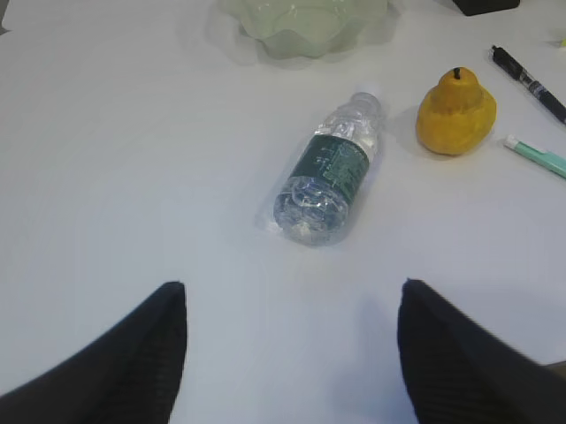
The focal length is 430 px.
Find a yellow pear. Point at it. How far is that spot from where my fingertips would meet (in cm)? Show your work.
Where the fingertips would meet: at (291, 311), depth ~ 12.0 cm
Yellow pear: at (455, 114), depth ~ 38.6 cm
Ahead = object depth - fingertip depth = 38.6 - 12.0 = 26.6 cm
Right of the fingertips ~ 15.0 cm
Down from the fingertips ~ -10.5 cm
Total distance = sqrt(ahead**2 + right**2 + down**2) = sqrt(26.6**2 + 15.0**2 + (-10.5)**2) = 32.3 cm
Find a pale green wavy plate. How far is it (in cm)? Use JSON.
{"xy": [301, 21], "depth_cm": 58.3}
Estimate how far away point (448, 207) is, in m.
0.394
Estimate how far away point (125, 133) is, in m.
0.483
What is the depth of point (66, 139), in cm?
48.5
